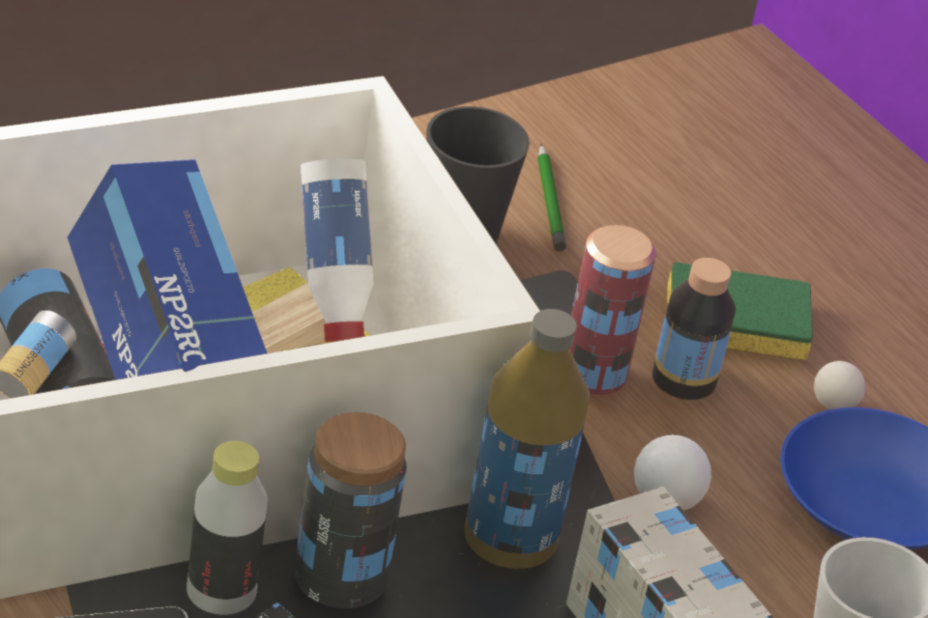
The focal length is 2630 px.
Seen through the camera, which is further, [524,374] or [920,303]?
[920,303]

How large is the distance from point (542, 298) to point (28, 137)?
1.452 ft

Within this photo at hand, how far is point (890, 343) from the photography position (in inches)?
84.47

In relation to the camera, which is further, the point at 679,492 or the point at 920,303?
the point at 920,303

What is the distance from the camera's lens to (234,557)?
177.5 cm

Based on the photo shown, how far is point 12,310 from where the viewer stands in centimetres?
194.9

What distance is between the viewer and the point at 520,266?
2.16m

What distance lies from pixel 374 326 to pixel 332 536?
318 millimetres

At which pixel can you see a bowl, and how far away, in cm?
(861, 474), 200.9 cm

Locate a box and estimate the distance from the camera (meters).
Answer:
(160,272), 1.773 meters

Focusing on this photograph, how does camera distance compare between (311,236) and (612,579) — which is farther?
(311,236)

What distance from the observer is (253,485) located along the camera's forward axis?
1755 millimetres

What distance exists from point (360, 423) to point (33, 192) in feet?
1.13

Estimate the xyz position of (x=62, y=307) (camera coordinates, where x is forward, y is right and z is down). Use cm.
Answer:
(193.7, -29.6, -0.1)

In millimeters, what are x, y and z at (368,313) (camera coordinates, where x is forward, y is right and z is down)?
(2076, -75, 3)

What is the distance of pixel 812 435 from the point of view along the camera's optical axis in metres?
2.01

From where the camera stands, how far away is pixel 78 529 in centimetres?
178.0

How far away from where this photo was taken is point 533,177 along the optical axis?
225.6cm

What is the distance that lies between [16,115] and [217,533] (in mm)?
1732
